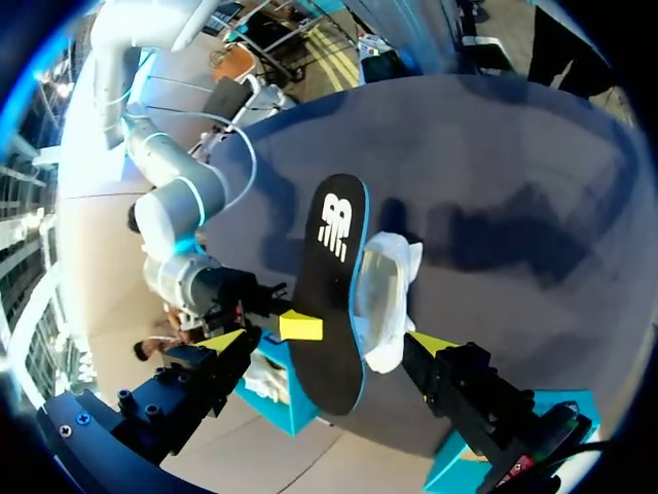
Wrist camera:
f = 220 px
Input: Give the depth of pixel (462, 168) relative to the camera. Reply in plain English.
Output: The image puts pixel (462, 168) at a depth of 317 mm.
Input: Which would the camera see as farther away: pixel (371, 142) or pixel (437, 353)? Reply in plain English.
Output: Checking pixel (371, 142) against pixel (437, 353), the farther from the camera turns out to be pixel (371, 142).
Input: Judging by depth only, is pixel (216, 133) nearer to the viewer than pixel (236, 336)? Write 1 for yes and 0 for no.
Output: 0
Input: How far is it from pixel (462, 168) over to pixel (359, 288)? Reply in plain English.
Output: Straight-line distance, pixel (462, 168) to pixel (359, 288): 289 mm.
